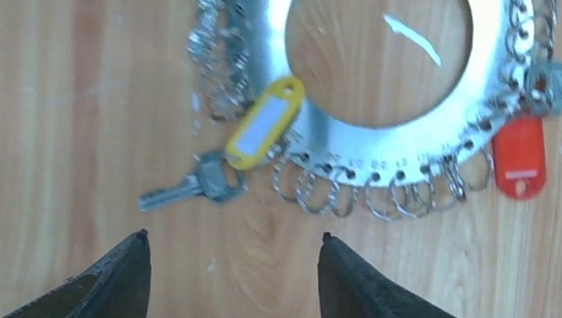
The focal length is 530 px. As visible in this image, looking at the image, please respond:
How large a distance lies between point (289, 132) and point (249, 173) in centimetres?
2.7

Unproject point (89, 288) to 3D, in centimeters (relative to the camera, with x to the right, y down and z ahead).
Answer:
(-3.7, 2.5, 9.9)

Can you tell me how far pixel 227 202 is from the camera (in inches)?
9.97

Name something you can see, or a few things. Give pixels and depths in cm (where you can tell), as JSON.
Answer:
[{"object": "red tag", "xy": [519, 158], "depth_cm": 25.3}, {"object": "yellow-tagged key", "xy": [265, 124], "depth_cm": 23.9}, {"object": "keyring", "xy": [495, 7]}]

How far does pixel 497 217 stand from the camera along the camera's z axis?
256 millimetres

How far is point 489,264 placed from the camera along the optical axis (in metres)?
0.256

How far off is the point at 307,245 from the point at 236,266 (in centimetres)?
3.6

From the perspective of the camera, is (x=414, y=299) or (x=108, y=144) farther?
(x=108, y=144)

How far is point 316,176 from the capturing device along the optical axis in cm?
25.5

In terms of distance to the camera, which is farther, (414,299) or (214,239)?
(214,239)

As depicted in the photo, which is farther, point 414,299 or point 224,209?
point 224,209

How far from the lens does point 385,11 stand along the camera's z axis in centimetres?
25.6

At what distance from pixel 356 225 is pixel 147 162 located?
0.345 feet

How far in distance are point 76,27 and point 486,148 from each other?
0.670ft

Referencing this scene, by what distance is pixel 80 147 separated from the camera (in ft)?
0.829

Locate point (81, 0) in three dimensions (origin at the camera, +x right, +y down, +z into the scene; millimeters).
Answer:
(-97, -77, 253)

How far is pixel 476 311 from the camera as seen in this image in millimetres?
255

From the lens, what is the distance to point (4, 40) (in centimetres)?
25.2
